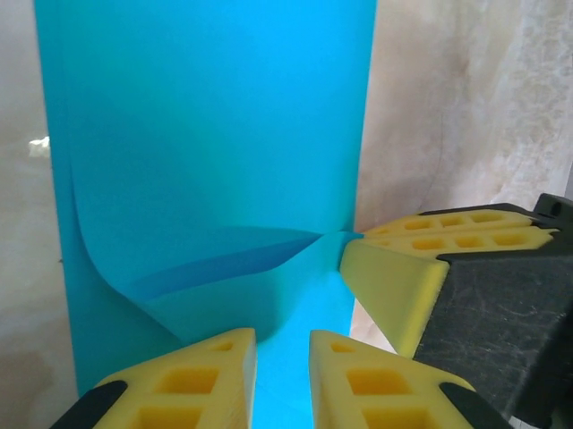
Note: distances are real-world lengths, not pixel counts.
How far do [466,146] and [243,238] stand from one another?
155mm

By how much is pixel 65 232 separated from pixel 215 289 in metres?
0.038

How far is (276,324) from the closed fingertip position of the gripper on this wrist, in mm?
19

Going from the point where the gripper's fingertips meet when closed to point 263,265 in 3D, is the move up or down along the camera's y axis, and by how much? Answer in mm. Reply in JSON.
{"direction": "up", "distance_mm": 20}

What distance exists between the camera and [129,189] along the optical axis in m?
0.075

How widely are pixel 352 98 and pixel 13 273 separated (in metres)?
0.104

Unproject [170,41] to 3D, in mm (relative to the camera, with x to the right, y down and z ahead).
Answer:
(-23, -37, 74)

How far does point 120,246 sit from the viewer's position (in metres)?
0.076

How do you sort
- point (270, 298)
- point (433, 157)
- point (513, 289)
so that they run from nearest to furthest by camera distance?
point (513, 289) < point (270, 298) < point (433, 157)

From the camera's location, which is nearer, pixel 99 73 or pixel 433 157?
pixel 99 73

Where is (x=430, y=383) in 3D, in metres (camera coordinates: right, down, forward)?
(0.027, 0.030, 0.063)

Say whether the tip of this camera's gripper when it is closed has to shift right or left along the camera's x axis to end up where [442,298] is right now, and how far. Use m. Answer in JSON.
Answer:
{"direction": "right", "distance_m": 0.040}

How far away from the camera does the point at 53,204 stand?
2.60 inches

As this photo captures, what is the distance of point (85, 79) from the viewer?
0.065 metres

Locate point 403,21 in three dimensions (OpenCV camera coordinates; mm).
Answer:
(46, -73, 130)

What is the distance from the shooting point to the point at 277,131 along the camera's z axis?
9.9 cm

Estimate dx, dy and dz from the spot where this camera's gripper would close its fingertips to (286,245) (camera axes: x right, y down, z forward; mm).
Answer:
(1, -26, 17)

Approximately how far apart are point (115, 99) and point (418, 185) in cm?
13.7

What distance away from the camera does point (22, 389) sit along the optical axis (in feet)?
0.227

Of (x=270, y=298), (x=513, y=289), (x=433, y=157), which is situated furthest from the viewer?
(x=433, y=157)

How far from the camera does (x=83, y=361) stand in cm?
7.6

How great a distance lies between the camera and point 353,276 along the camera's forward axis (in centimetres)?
11.7

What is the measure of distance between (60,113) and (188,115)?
26 millimetres

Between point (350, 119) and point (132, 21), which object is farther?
point (350, 119)

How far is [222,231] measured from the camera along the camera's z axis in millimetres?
93

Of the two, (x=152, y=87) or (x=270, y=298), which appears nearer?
(x=152, y=87)

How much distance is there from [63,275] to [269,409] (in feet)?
0.276
